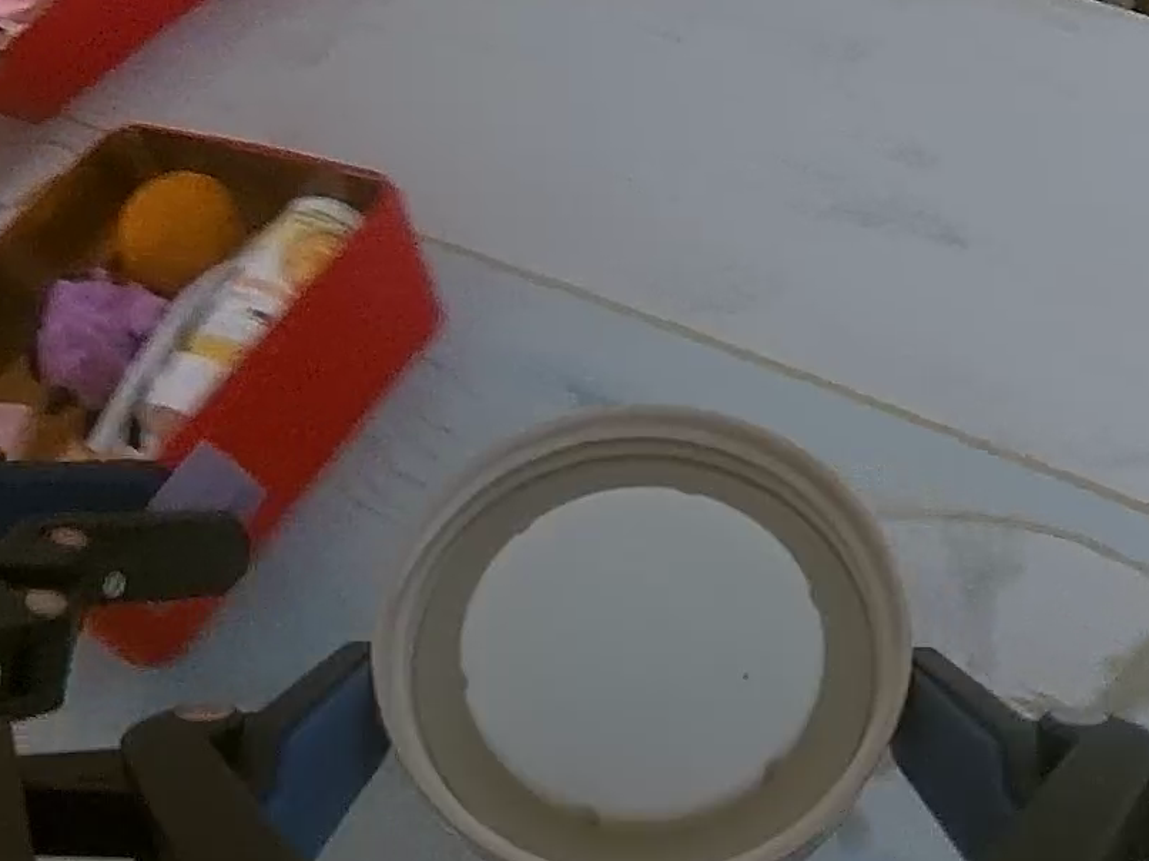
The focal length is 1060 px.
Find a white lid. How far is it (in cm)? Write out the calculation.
Pixel: (640, 637)
Opposite edges: (434, 513), (854, 798)
Size in pixels = √((854 − 434)² + (798 − 513)²) = 508 px
Actual size ≈ 6.2 cm
Distance = focal length × actual size / size in pixels = 1060 × 6.2 / 508 = 12.9 cm
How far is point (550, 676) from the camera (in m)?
0.128
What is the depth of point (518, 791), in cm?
12.1
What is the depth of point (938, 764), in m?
0.114
